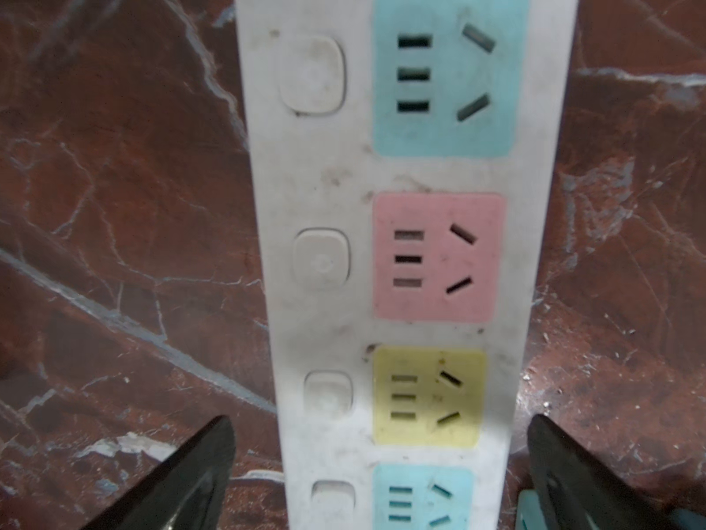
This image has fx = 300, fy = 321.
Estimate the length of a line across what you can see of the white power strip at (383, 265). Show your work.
Real size ≈ 7.6 cm
Edge pixels: (263, 265), (537, 265)
Size in the image = 537 - 263 = 274 px
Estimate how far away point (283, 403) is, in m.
0.096
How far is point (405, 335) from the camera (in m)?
0.088
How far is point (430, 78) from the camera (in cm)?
6.9
